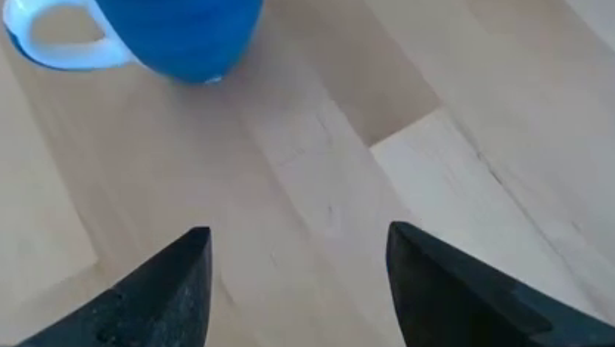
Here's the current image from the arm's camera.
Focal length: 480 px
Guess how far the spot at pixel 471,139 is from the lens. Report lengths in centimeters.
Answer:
The spot at pixel 471,139 sits about 24.8 cm away.
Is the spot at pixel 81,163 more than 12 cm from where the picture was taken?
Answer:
yes
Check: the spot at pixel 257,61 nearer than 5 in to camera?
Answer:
no
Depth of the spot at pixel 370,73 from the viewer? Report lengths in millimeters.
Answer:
I'd estimate 257 mm.
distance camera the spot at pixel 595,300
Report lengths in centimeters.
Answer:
Somewhere near 22.8 cm.
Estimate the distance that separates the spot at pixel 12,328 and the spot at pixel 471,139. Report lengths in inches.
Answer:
Straight line: 9.3 in.
